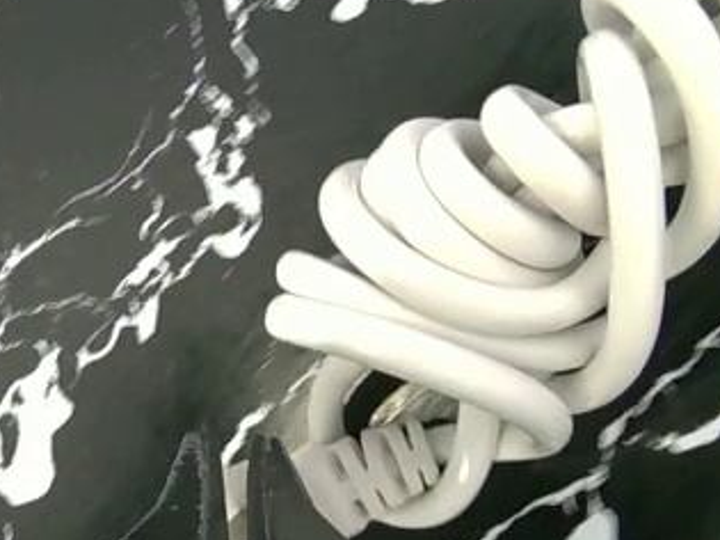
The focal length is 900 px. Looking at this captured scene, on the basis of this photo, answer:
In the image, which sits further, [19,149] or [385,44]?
[19,149]

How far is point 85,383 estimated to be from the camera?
20.8 cm

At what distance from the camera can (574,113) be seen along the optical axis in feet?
0.461

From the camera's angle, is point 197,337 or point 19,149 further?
point 19,149

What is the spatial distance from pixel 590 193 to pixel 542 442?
4.0 cm

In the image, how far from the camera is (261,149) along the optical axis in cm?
20.1

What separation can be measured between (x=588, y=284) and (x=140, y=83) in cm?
12.3

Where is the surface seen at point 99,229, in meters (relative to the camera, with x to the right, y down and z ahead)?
(-0.063, -0.010, 0.212)

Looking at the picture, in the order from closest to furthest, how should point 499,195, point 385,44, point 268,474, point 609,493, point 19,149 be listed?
point 268,474
point 499,195
point 609,493
point 385,44
point 19,149

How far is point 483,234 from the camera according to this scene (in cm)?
14.1

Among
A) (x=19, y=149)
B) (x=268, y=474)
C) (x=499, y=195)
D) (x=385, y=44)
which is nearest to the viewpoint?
(x=268, y=474)

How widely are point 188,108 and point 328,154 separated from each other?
0.037 meters

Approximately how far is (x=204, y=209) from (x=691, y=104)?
0.350 ft

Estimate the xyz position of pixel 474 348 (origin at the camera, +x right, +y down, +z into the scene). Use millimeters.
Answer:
(18, 13, 146)

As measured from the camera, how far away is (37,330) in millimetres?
214

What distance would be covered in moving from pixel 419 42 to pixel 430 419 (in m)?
0.079

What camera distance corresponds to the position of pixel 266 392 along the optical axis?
7.63 inches

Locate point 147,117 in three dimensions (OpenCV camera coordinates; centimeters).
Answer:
(-5.1, -3.6, 21.1)

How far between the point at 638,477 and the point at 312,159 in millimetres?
92

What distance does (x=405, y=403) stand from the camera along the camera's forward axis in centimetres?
17.9

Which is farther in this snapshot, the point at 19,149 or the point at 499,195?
the point at 19,149

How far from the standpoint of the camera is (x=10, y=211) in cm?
22.1

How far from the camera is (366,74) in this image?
0.196 meters
